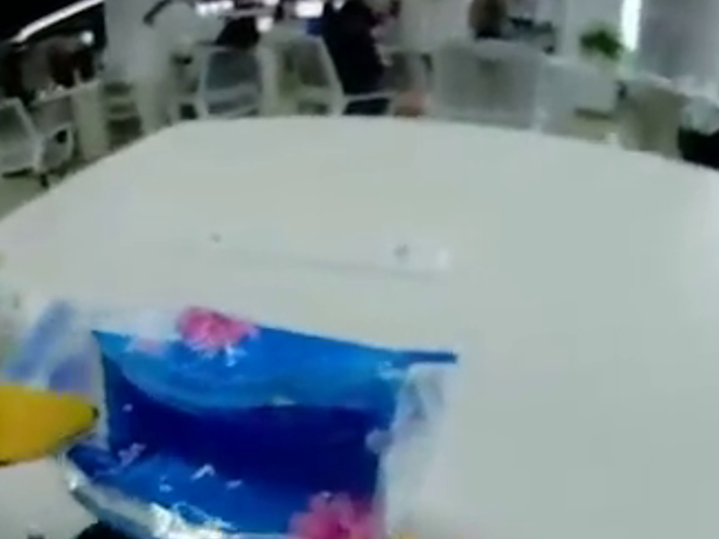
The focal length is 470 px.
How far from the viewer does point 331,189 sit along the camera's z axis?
58.6 cm

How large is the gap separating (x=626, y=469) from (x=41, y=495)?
0.347m

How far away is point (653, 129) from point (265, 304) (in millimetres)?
3187

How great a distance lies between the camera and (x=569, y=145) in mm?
789

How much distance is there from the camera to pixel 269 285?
0.397 m

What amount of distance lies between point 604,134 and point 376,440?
415.7 centimetres

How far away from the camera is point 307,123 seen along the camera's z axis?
3.090ft

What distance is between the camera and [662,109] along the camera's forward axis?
97.49 inches

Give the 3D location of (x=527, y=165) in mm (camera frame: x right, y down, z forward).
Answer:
(251, -164, 673)

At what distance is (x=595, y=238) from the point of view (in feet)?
1.511

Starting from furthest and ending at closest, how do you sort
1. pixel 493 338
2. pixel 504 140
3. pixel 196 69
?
1. pixel 196 69
2. pixel 504 140
3. pixel 493 338

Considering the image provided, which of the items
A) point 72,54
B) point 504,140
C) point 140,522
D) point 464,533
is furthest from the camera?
point 72,54

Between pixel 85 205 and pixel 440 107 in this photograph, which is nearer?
pixel 85 205

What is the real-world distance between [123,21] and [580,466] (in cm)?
581.0

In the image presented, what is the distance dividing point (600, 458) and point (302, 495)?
18.8 centimetres

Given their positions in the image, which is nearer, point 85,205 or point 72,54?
point 85,205

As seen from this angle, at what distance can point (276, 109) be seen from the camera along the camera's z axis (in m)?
2.985

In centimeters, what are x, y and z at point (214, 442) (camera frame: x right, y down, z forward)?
(-4.8, 5.5, 14.0)

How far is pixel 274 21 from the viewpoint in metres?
3.188

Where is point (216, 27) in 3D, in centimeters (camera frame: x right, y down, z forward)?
(-92.7, -161.9, 271.4)

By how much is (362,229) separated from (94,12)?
223.24 inches

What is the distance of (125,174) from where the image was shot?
2.452ft

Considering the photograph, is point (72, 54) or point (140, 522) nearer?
point (140, 522)
